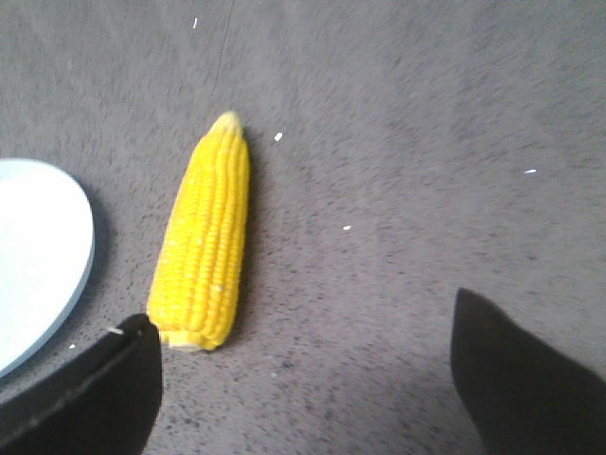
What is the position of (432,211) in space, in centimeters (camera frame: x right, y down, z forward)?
(9.3, -0.3, 33.0)

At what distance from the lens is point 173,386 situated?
0.280 m

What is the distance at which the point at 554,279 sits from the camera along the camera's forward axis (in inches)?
11.57

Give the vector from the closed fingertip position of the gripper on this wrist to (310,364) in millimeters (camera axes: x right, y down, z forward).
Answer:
(3, 56, 162)

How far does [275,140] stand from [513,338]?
0.308 m

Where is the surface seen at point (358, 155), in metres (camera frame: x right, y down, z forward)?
(0.046, -0.047, 0.365)

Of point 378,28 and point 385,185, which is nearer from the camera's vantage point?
point 385,185

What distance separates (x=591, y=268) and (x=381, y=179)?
0.481ft

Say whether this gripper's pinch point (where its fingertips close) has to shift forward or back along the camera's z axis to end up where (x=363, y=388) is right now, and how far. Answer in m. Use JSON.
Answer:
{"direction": "forward", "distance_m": 0.152}

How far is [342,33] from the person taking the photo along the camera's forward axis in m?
0.453

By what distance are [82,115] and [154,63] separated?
8.5cm

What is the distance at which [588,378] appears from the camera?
79mm

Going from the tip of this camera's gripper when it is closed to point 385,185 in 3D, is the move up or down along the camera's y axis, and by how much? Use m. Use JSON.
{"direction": "up", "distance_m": 0.055}

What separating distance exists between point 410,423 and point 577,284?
136mm

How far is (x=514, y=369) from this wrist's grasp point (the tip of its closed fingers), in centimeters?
4.7

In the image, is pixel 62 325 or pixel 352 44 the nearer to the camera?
pixel 62 325

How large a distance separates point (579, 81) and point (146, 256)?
371mm

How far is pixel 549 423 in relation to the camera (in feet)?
0.250

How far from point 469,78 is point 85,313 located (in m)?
0.351

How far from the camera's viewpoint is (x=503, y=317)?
4.13 inches

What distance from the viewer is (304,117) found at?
0.394 m

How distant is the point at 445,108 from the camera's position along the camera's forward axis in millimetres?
384

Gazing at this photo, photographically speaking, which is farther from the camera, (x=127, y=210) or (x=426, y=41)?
(x=426, y=41)

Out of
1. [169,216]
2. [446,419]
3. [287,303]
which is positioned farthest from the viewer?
[169,216]

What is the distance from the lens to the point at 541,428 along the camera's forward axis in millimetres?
79

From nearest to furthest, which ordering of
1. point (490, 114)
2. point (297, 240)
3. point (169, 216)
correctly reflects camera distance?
point (297, 240)
point (169, 216)
point (490, 114)

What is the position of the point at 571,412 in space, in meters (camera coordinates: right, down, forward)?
(0.040, 0.029, 0.070)
